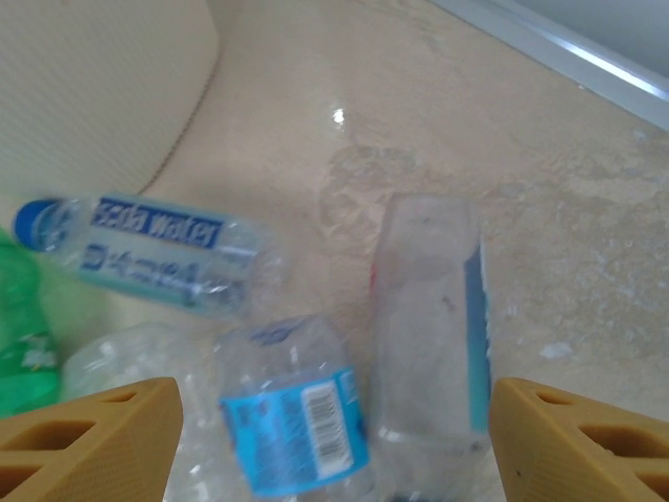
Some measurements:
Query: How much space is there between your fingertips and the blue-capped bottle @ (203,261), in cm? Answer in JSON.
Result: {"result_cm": 12.6}
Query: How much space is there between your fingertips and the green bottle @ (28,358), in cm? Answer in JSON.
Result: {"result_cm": 20.2}
